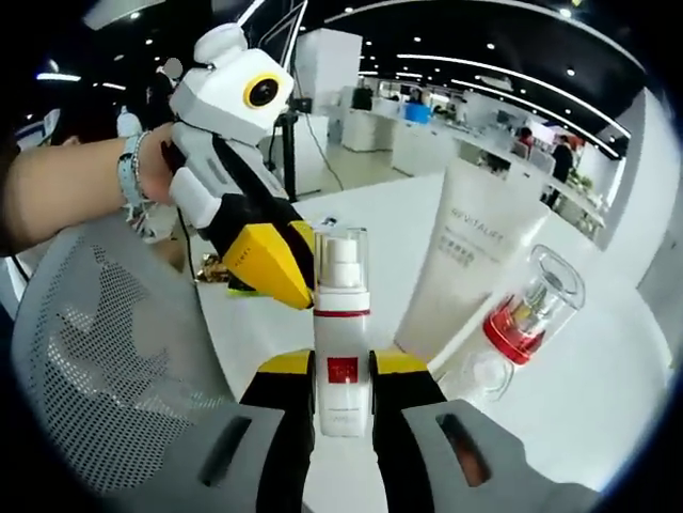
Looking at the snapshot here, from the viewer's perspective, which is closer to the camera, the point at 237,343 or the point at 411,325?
the point at 411,325

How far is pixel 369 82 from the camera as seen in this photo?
14.037 feet

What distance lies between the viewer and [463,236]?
0.108 meters

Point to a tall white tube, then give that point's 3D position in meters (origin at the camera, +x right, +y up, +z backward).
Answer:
(470, 250), at (0.067, 0.001, -0.107)

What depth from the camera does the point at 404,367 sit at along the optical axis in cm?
8.5

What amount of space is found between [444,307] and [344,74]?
442.7 cm

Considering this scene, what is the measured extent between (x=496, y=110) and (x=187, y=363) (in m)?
5.755

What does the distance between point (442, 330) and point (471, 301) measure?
3.5 cm

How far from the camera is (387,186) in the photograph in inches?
21.54

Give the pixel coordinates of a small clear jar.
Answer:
[480,376]

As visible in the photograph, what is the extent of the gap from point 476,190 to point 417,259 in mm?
243

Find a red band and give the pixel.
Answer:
[512,337]

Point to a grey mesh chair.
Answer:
(107, 353)

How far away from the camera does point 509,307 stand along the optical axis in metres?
0.093

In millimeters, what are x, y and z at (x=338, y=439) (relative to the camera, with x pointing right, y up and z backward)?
(-4, -156, -141)

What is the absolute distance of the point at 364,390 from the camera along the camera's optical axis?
0.102 meters

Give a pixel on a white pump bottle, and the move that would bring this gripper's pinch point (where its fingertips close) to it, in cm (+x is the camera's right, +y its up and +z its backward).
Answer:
[342, 353], offset (-1.2, 0.6, 2.4)

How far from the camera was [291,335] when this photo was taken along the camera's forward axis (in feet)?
0.722

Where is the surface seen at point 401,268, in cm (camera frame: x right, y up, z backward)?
(8.2, -2.3, -31.3)

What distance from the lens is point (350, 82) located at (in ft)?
10.718

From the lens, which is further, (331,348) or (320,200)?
(320,200)

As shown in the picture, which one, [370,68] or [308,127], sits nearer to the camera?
[308,127]
